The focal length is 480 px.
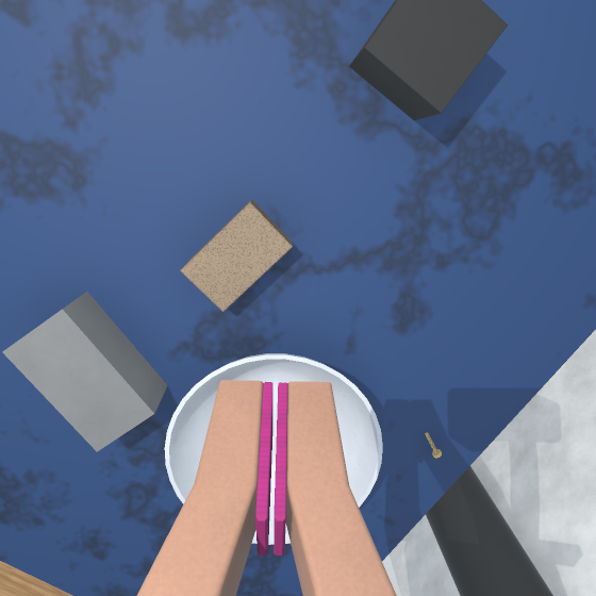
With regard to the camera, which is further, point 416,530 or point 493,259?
point 416,530

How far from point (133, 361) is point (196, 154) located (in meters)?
0.150

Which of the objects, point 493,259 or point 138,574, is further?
point 138,574

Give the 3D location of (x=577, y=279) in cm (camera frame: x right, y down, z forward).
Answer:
(20.7, -1.4, 35.9)

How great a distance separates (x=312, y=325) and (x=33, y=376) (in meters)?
0.190

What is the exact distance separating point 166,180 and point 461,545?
0.520 m

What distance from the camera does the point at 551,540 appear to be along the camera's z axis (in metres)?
0.584

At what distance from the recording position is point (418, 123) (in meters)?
0.323

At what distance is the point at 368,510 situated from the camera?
407 mm

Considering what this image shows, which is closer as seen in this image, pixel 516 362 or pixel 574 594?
pixel 516 362

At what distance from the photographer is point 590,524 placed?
1.824 feet

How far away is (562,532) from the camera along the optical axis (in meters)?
0.578

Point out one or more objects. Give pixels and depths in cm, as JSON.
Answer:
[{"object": "bolt", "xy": [435, 450], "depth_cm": 38.8}, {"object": "box", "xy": [237, 255], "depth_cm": 31.4}, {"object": "block", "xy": [427, 51], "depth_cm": 26.0}]

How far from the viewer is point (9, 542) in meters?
0.398

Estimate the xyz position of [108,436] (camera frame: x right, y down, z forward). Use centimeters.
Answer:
(-12.9, 9.4, 32.9)

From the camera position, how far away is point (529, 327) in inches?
14.47

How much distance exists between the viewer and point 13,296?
13.46 inches

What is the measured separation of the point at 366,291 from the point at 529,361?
0.466ft
